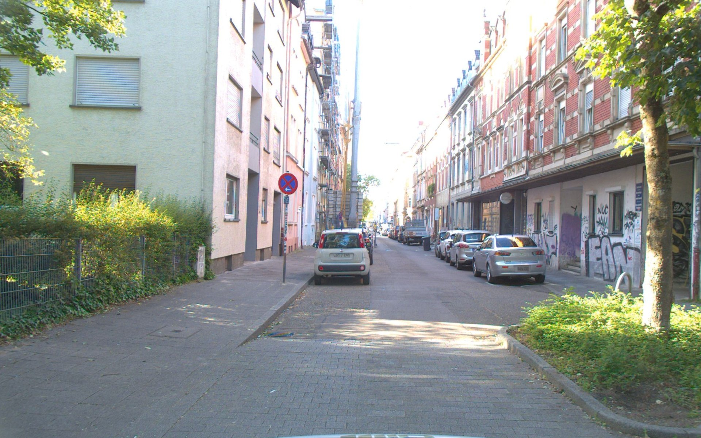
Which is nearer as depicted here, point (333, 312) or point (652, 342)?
point (652, 342)

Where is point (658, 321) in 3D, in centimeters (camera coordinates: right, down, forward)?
(370, 124, 722)

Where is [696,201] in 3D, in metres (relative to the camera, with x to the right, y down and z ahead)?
(8.13, -0.32, 14.12)

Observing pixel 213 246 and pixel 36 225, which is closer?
pixel 36 225

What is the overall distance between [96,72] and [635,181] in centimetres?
1553

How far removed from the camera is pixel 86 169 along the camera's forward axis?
52.1 ft

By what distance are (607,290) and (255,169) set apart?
1388 cm

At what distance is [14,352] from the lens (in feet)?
20.4

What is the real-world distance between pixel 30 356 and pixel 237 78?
1302 cm

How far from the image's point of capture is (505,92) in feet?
113

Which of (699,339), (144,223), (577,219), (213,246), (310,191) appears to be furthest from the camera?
(310,191)

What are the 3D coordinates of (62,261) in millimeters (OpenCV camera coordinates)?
(-4098, 606, 8214)

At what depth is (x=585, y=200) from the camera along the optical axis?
21.3 metres

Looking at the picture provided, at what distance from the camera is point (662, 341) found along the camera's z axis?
6875 millimetres

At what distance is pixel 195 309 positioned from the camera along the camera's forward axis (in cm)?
1019

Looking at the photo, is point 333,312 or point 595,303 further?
point 333,312

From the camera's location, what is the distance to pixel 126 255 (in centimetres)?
1022

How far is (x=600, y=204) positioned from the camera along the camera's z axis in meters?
20.0

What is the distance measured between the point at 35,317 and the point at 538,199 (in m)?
23.0

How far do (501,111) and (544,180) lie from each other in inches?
480

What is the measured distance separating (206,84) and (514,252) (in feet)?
33.5

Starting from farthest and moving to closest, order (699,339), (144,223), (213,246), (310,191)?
(310,191) → (213,246) → (144,223) → (699,339)

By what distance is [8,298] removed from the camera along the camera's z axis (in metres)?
7.81
